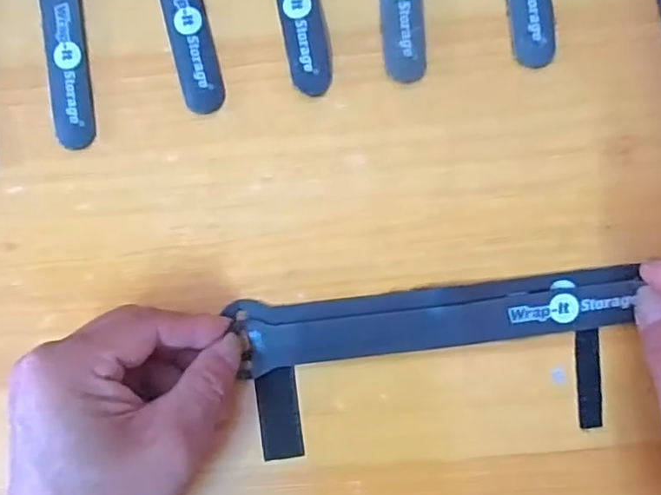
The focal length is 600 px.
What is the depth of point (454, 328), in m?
0.273
